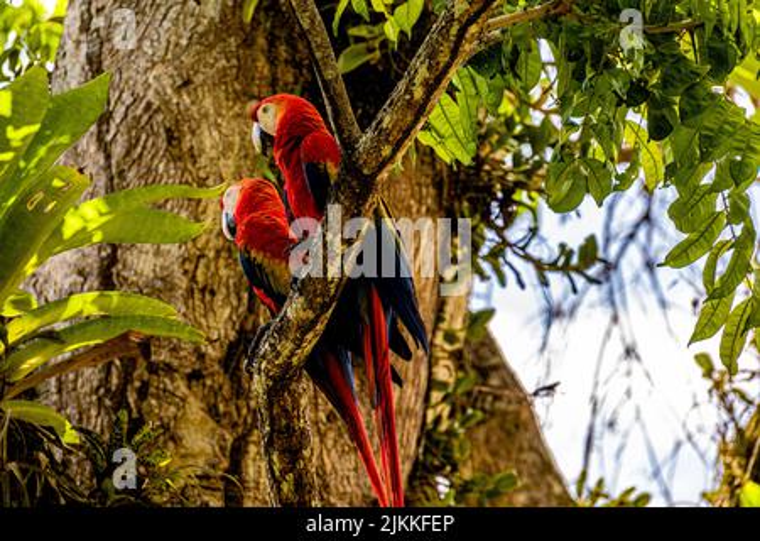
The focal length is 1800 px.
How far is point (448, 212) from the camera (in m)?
4.09
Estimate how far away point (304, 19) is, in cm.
284.1
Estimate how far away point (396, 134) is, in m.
2.77
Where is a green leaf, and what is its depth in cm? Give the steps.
Pixel: (125, 220)
Endpoints: (27, 266), (222, 191)
Apparent size = sqrt((222 - 27)^2 + (266 - 191)^2) = 209 px
Physical size ≈ 37.0 cm
Distance = focal length * physical size / apparent size = 1800 * 37.0 / 209 = 318.7 cm
